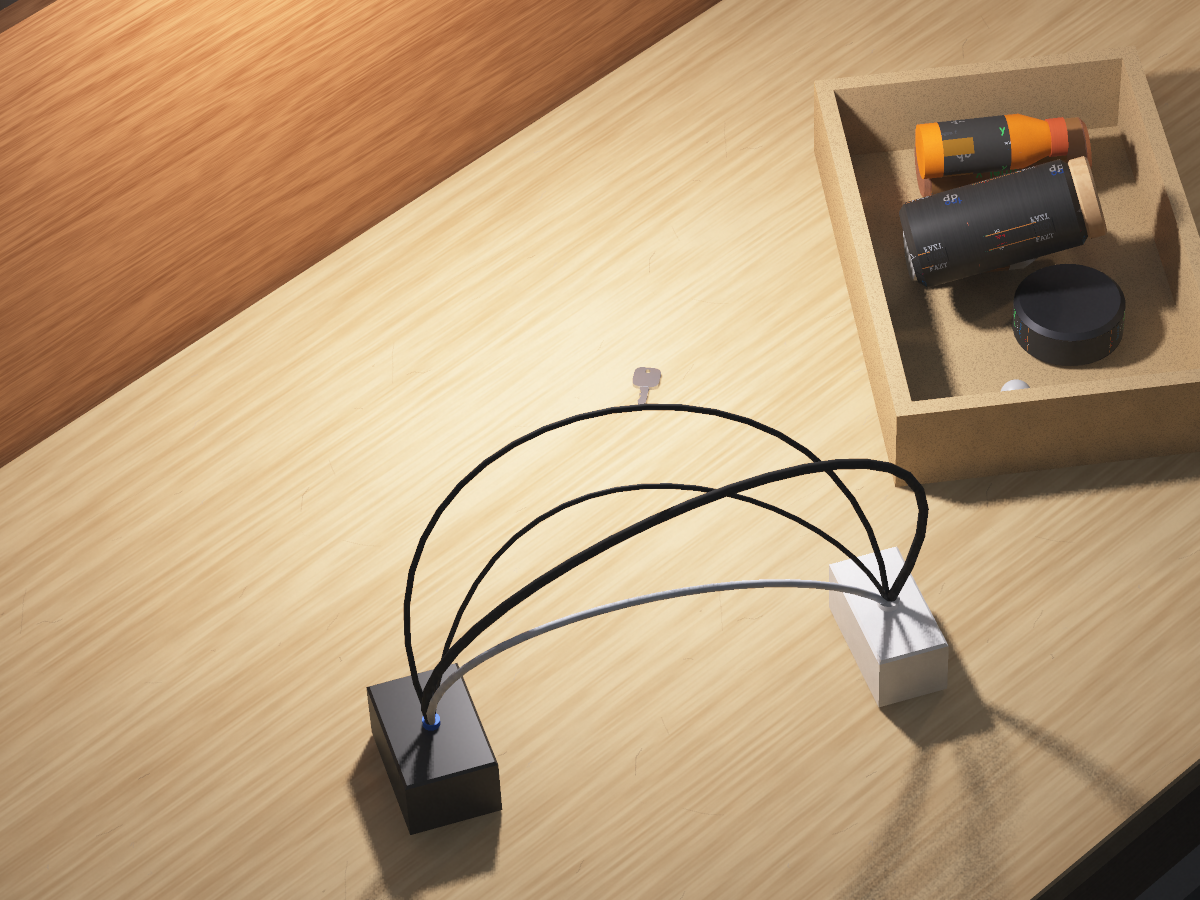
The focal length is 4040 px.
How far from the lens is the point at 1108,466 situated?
3.011 meters

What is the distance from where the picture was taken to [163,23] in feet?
9.622

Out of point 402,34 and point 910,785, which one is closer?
point 910,785

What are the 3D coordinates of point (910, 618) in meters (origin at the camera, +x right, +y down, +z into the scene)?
(0.219, 0.119, 2.847)

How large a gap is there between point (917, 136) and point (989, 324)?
0.539 feet

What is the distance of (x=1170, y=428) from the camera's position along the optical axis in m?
2.996

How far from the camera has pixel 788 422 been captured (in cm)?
305.6

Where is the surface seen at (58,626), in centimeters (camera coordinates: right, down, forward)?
(-39.4, 12.9, 293.9)

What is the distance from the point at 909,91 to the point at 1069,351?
0.926ft

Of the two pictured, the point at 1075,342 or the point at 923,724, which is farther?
the point at 1075,342

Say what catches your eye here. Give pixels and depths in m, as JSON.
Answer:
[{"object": "key", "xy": [646, 381], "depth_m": 3.087}, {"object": "jar", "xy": [1002, 221], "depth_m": 3.041}]

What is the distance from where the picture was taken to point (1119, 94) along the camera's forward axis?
324.7 cm

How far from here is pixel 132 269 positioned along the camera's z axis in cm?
305.2

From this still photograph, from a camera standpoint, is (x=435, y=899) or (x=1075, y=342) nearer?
(x=435, y=899)

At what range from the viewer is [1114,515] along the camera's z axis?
2.976 m

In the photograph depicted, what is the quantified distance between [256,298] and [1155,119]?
72.0 cm

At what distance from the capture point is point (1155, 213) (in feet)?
10.366

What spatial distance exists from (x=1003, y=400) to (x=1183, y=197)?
0.864 feet
